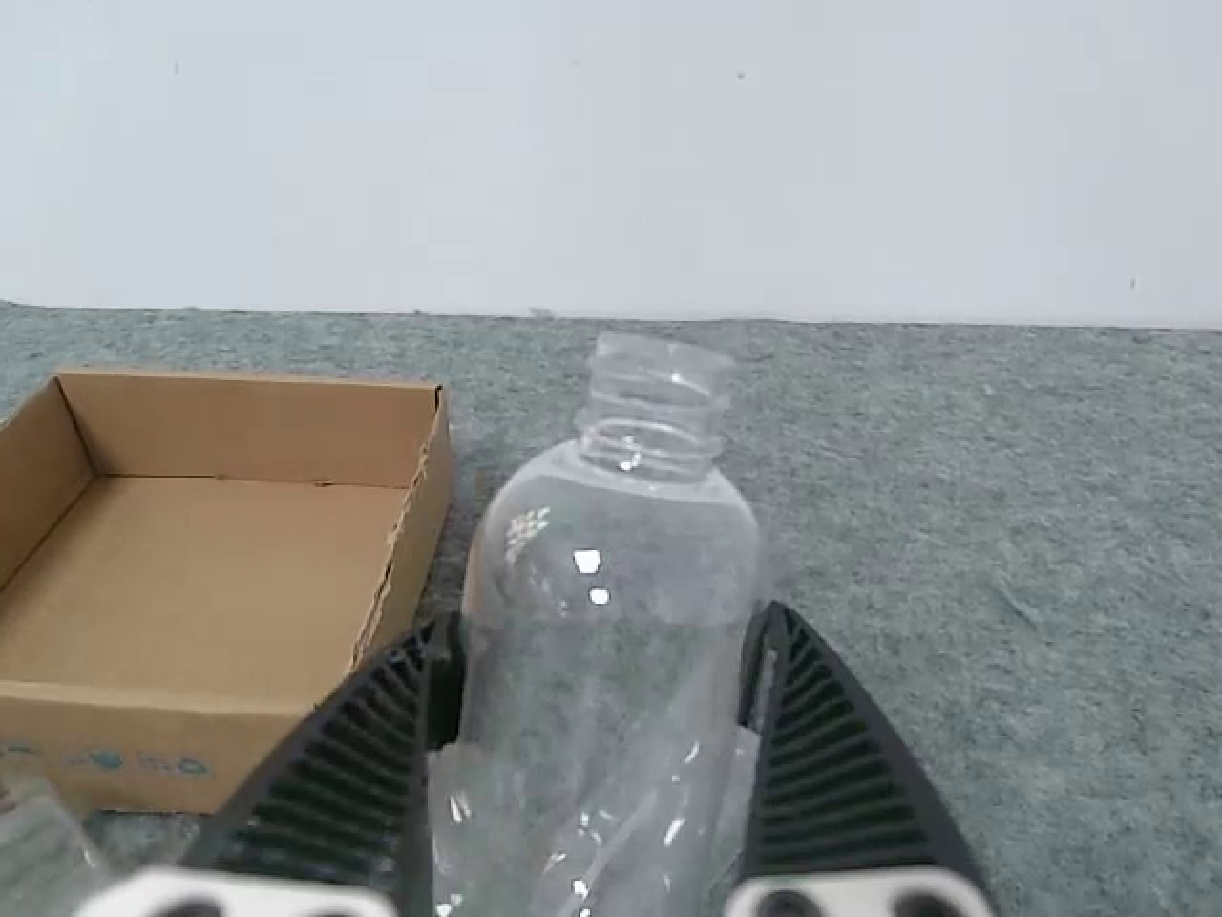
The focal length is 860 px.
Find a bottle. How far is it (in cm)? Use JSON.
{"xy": [613, 587], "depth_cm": 12.4}
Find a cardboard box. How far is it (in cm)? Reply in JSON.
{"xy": [218, 539], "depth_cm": 34.4}
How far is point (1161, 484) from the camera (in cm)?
39.2
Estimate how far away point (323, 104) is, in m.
0.43
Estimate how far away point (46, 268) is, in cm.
47.9
